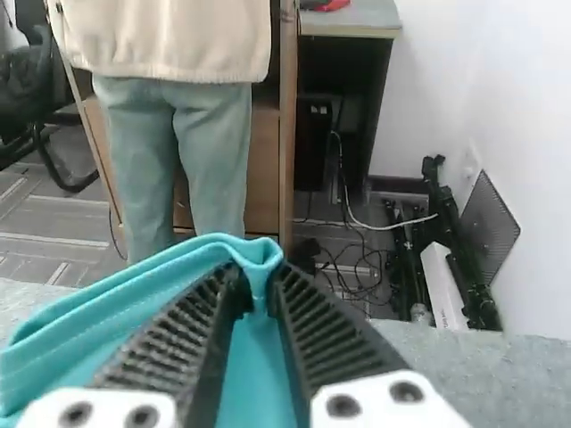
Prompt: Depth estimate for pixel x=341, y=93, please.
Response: about 149.6 centimetres

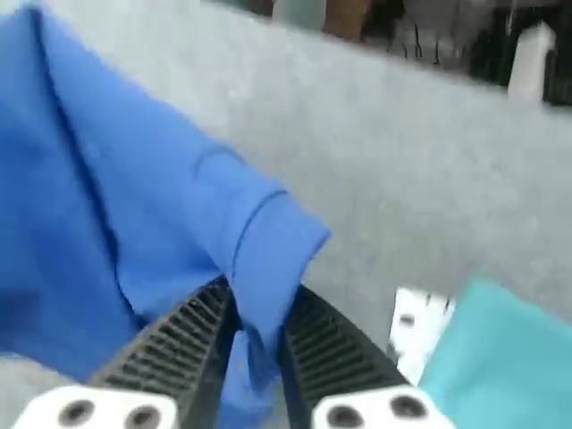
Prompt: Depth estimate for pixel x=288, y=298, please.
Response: about 11.2 centimetres

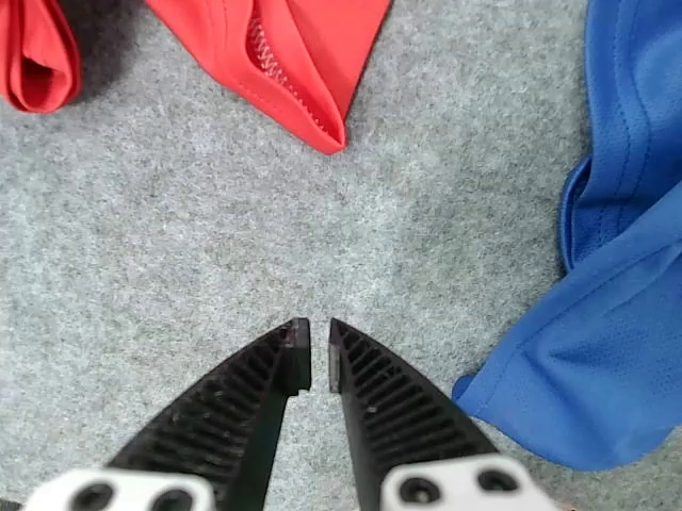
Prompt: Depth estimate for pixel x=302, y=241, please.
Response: about 18.3 centimetres

